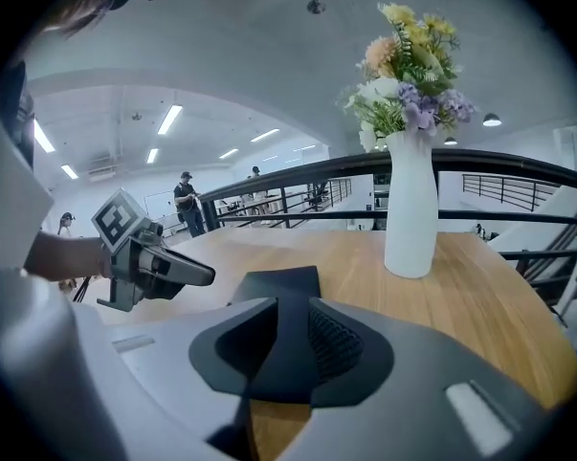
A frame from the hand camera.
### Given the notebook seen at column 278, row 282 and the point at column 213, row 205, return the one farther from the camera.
the point at column 213, row 205

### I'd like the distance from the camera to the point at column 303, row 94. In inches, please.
87.1 in

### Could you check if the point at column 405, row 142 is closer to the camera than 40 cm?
yes

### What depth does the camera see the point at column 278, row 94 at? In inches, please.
69.1 in

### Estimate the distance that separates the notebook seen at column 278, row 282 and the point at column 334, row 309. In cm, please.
16.5 cm

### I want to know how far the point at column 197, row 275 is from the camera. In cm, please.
18.3 cm

